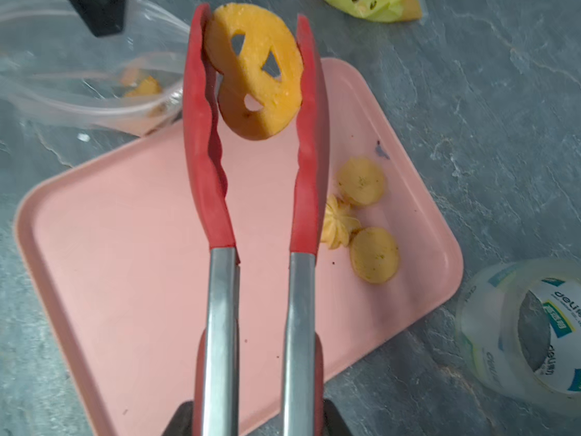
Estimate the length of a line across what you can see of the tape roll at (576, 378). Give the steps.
Real size ≈ 10.0 cm
Opposite edges: (525, 401), (560, 259)
Size in the image = √((560 − 525)² + (401 − 259)²) = 146 px
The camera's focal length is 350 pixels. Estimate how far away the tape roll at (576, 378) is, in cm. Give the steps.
Depth = focal length × real size ÷ size in the image = 350 × 10.0 ÷ 146 = 24.0 cm
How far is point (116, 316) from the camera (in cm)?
25.9
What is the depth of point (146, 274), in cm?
26.8
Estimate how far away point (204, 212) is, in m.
0.085
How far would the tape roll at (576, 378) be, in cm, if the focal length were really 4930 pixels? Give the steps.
Depth = focal length × real size ÷ size in the image = 4930 × 10.0 ÷ 146 = 337.7 cm
